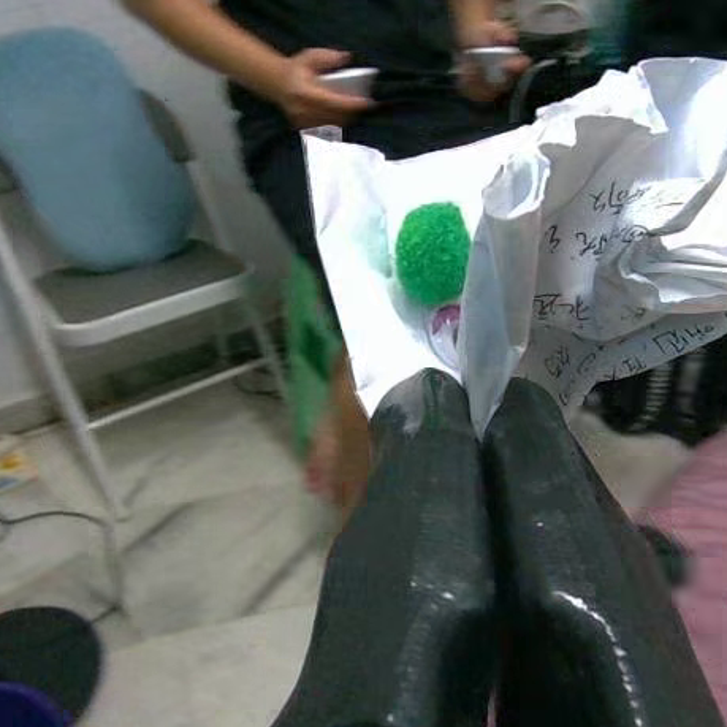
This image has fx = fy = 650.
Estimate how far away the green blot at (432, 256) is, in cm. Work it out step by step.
Physical span: about 1.9 cm
Opposite edges: (432, 203), (432, 308)
Span in pixels = 308 - 203 = 105 px
Depth = focal length * physical span / span in pixels = 650 * 1.9 / 105 = 11.8 cm
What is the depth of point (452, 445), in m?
0.07
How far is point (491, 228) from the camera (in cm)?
8.1
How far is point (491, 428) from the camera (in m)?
0.08
